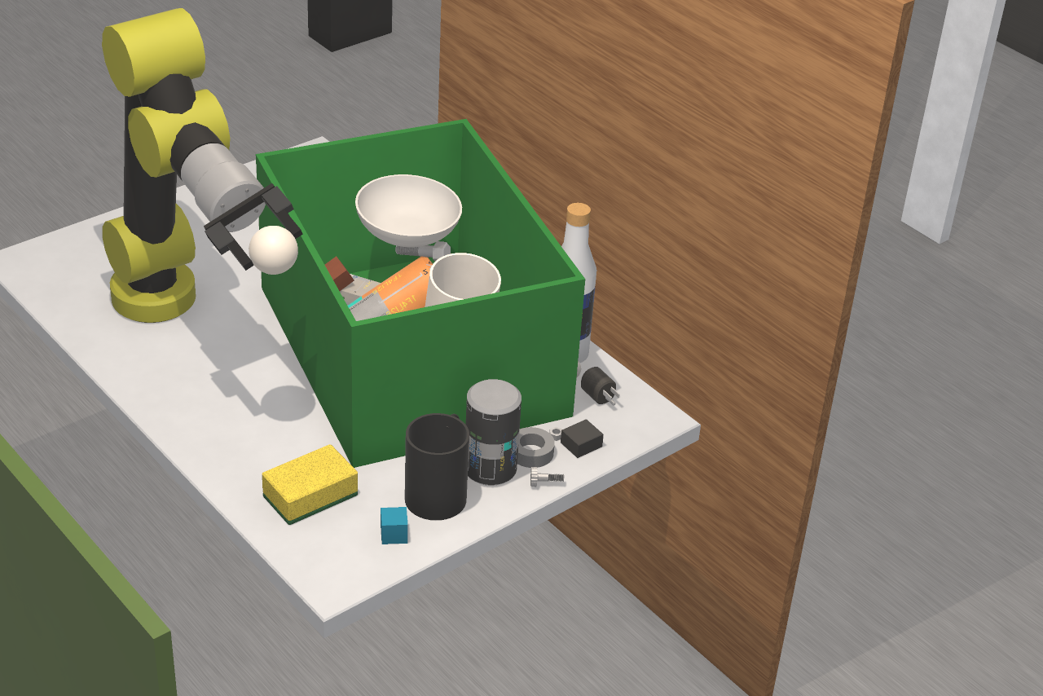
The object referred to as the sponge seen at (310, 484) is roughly 0.11 m long.
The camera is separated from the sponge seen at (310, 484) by 2.14 m.
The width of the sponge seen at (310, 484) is 0.07 m.
